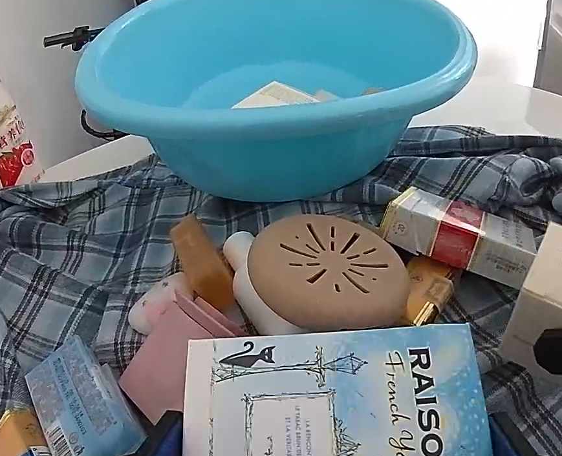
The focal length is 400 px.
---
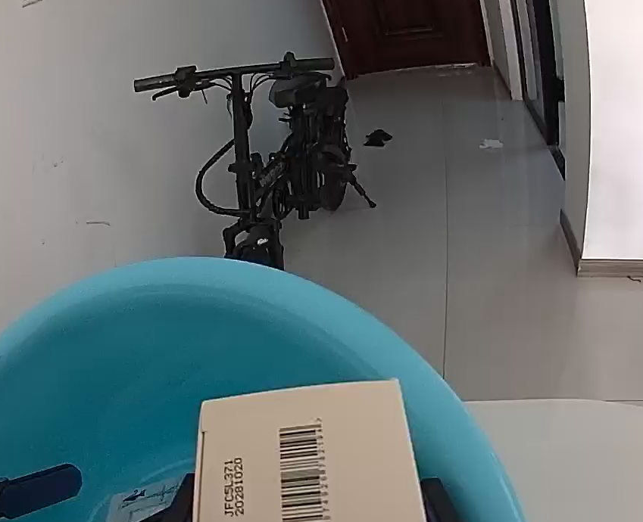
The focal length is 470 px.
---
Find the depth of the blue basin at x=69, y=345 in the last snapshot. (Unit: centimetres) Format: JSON {"estimate_cm": 20.1}
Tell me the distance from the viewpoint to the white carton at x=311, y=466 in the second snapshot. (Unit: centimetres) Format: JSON {"estimate_cm": 9.2}
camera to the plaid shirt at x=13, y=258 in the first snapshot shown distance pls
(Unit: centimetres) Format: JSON {"estimate_cm": 24.1}
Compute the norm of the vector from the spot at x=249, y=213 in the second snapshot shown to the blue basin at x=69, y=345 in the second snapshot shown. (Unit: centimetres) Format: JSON {"estimate_cm": 106.8}
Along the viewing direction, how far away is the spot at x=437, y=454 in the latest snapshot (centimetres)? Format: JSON {"estimate_cm": 11.7}
